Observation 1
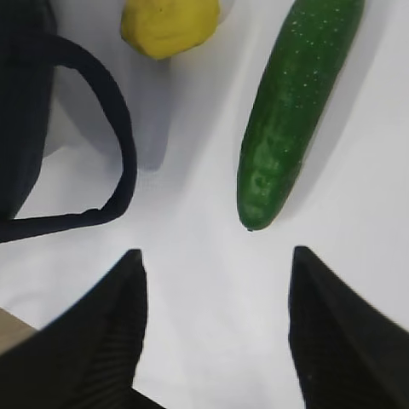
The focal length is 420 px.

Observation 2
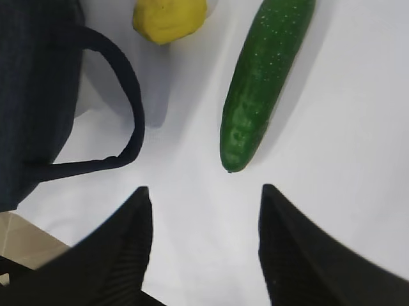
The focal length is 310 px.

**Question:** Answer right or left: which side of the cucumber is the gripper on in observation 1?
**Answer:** left

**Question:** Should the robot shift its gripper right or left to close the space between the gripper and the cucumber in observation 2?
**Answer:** right

